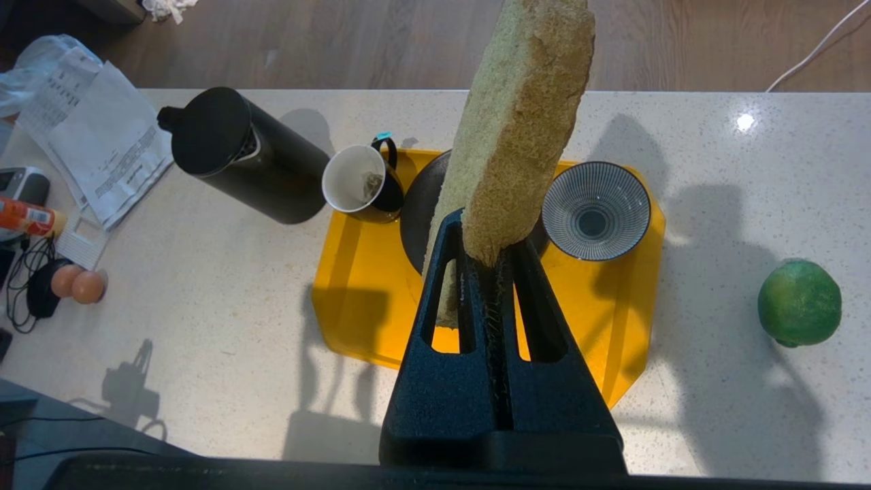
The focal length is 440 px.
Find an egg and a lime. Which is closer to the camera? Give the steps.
Egg: at (68, 273), depth ≈ 78.4 cm
Lime: at (799, 293), depth ≈ 40.8 cm
Comparison: 40.8 < 78.4
Closer to the camera: lime
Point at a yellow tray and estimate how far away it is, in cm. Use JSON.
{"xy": [367, 288], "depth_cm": 62.2}
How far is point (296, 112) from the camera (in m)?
0.745
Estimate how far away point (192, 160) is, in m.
0.532
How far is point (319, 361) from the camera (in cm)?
62.1
